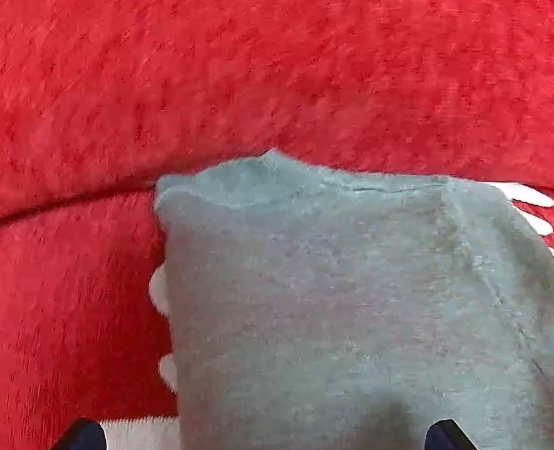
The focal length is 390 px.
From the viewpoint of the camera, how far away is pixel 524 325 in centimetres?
17.7

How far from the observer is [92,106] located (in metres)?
0.196

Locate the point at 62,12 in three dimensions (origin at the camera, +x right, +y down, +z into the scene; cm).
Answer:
(-10.6, -11.7, 15.6)

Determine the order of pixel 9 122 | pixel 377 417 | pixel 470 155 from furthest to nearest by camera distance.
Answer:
pixel 470 155, pixel 9 122, pixel 377 417

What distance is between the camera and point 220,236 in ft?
0.700

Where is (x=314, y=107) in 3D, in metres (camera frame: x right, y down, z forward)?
(0.022, -0.070, 0.220)

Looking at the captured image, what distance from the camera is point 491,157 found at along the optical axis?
0.837 feet

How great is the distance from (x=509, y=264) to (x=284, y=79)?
0.170 m

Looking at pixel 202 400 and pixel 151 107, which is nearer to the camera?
pixel 202 400

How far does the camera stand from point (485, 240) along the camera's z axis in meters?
0.218

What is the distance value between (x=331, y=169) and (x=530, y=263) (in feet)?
0.458

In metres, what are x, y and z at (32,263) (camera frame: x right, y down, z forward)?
(-0.169, 0.019, 0.229)

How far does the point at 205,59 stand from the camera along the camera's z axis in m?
0.192

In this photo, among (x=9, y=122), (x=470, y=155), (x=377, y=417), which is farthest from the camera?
(x=470, y=155)

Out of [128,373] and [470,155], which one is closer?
[128,373]

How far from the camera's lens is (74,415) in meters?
0.160

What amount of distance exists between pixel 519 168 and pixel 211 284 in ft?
0.836

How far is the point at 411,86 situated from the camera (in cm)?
21.3

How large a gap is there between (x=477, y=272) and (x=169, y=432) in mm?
189

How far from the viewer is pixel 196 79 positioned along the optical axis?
20.0 centimetres

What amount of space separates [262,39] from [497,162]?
0.634 ft

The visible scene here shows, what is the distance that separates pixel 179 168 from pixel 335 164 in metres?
0.098
